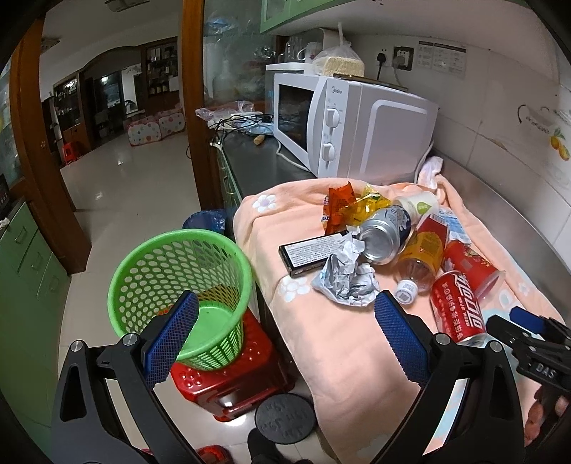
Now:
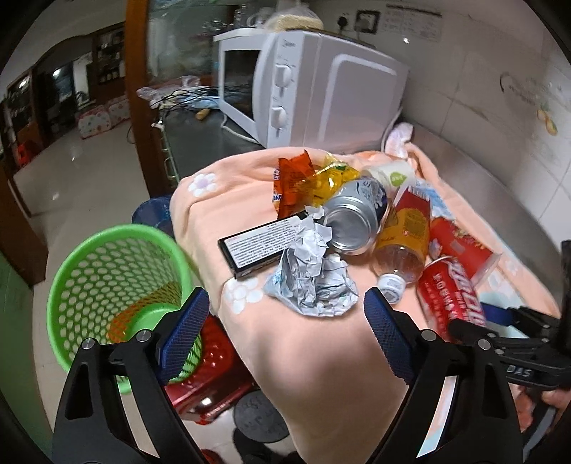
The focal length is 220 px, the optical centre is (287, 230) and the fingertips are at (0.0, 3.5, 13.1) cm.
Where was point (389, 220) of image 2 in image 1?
[411, 240]
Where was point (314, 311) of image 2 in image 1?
[347, 301]
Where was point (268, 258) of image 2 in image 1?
[316, 262]
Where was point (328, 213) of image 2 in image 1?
[363, 231]
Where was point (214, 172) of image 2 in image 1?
[275, 194]
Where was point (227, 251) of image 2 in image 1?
[286, 254]
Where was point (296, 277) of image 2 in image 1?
[336, 276]
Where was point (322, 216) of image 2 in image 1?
[358, 233]
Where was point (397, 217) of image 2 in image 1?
[416, 238]
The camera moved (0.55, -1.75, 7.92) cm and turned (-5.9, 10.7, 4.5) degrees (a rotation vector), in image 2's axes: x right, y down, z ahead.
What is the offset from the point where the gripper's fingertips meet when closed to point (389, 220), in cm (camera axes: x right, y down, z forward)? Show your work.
Same point in image 1: (411, 240)
Lens distortion: too large to triangulate
Depth ≈ 24.7 cm
Right of the camera ≈ 12.3 cm
Down from the camera ≈ -1.3 cm
Offset = (right, down, depth) − fingertips = (12.3, -1.3, 24.7) − (0.0, 3.5, 13.1) = (12.3, -4.8, 11.6) cm
If I closed now, would that point be between the fingertips? no
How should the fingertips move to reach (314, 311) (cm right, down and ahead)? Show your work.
Same point in image 1: (347, 301)
Lens distortion: small
With the camera's turn undone = (347, 301) rotated by (5.9, -10.7, -4.5) degrees = (308, 272)
Disparity in y = 272 − 311 = -39 px
Pixels from centre = 272 − 230 = 42 px
Depth = (focal length × move down − pixels from centre × move ahead) ÷ disparity = (220 × (-1.75) − 42 × 7.92) ÷ (-39) = (-385 − 332.64) ÷ (-39) = -717.64 ÷ (-39) = 18.4 cm
Right of the camera ≈ 2.4 cm
Down from the camera ≈ 7.1 cm
Offset = (right, down, depth) − fingertips = (2.4, 7.1, 18.4) − (0.0, 3.5, 13.1) = (2.4, 3.6, 5.3) cm
If I closed now, would that point be between the fingertips? no
